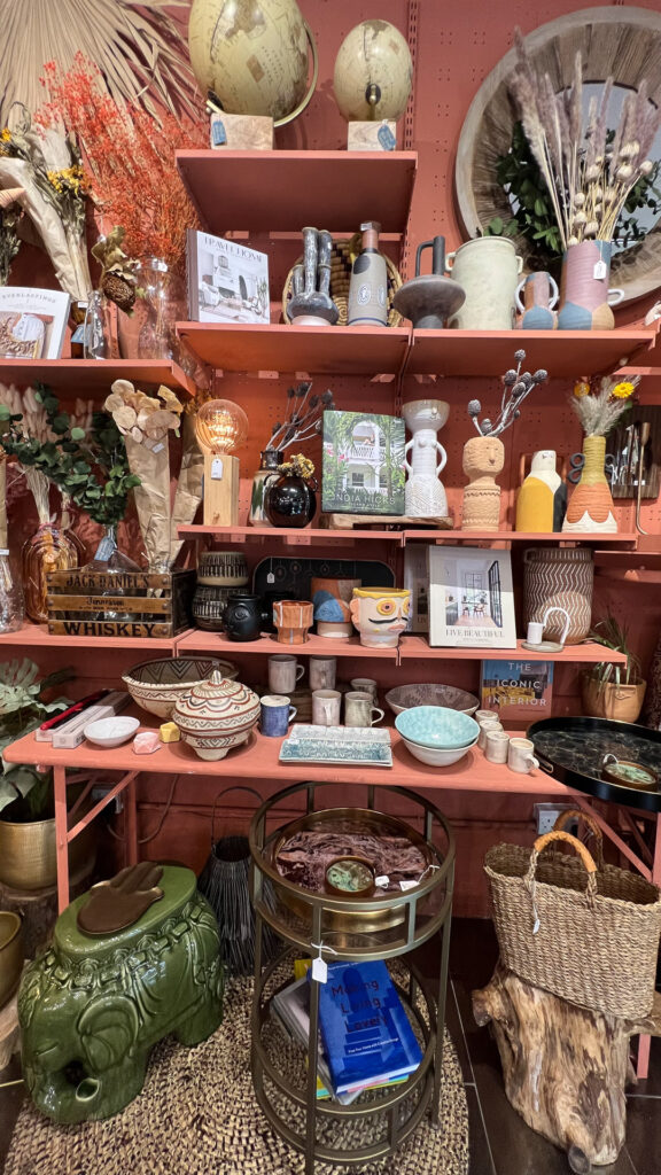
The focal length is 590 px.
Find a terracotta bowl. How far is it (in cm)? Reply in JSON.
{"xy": [172, 681], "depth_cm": 150.7}
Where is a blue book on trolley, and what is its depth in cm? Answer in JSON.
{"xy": [365, 1026], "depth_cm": 116.7}
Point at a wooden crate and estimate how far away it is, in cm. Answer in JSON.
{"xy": [119, 602], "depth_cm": 135.0}
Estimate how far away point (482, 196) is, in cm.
140.4
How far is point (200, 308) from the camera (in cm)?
124.6
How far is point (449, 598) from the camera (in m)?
1.38
